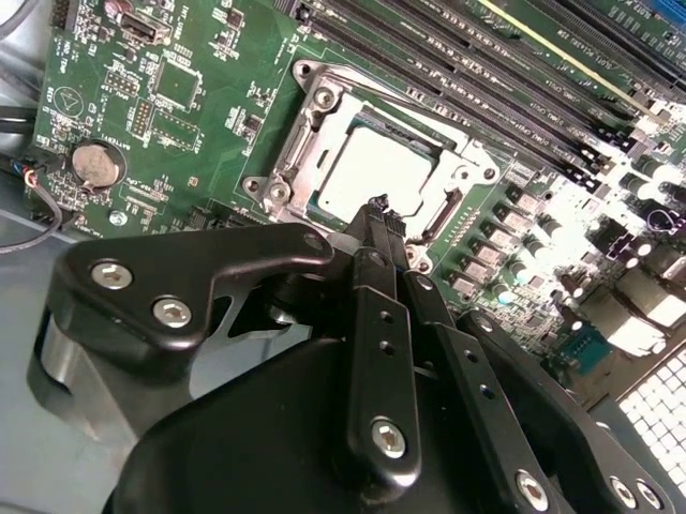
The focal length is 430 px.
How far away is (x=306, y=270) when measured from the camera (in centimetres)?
10.6

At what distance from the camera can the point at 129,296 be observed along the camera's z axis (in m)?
0.071

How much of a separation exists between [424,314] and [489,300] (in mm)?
135

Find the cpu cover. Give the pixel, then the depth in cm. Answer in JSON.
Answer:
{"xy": [292, 164], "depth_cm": 18.7}

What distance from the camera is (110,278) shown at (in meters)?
0.072

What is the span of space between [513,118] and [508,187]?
0.033 m

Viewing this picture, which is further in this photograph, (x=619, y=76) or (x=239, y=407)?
(x=619, y=76)

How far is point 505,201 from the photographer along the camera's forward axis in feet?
0.661

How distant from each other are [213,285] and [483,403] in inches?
2.22

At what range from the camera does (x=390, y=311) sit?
9.6cm

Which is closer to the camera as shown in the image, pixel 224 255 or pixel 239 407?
pixel 239 407

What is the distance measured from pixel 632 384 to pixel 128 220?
10.41 inches

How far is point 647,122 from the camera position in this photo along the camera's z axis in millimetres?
162

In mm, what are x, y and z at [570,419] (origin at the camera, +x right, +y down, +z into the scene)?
(50, 36, 92)

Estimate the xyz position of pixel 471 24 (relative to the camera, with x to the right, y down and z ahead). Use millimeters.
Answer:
(50, -89, 162)

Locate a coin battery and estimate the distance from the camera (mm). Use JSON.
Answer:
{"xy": [95, 164], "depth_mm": 187}

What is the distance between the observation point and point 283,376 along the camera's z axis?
0.252ft

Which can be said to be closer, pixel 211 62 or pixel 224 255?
pixel 224 255

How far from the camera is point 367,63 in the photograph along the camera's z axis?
0.171 meters
